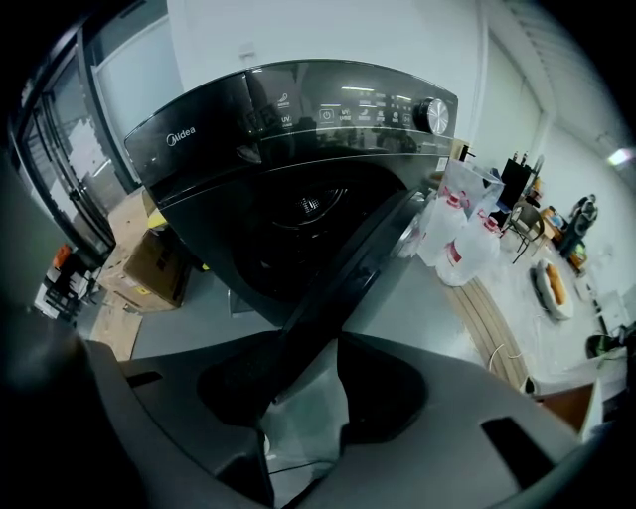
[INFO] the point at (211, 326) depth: 67.4 cm
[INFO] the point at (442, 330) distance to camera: 65.2 cm
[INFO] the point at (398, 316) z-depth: 70.0 cm
